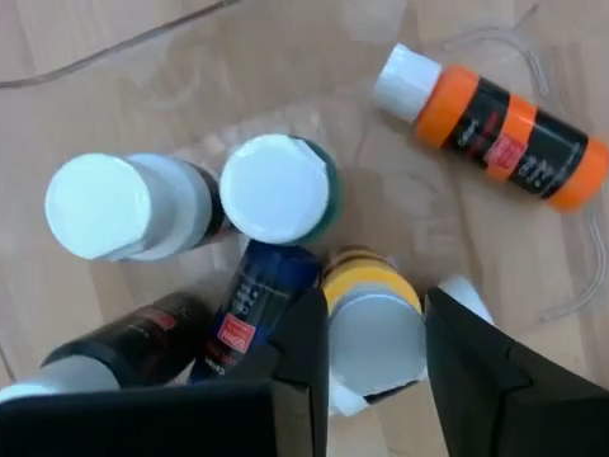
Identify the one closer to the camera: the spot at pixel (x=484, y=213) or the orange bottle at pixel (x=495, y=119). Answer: The orange bottle at pixel (x=495, y=119).
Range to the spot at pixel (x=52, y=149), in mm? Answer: 205 millimetres.
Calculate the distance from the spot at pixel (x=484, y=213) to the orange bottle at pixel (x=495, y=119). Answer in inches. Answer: 1.9 inches.
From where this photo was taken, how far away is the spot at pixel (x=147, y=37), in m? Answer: 0.195 metres.
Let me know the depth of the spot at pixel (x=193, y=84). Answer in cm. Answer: 19.4 centimetres.
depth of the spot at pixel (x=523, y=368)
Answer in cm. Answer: 6.2 centimetres.
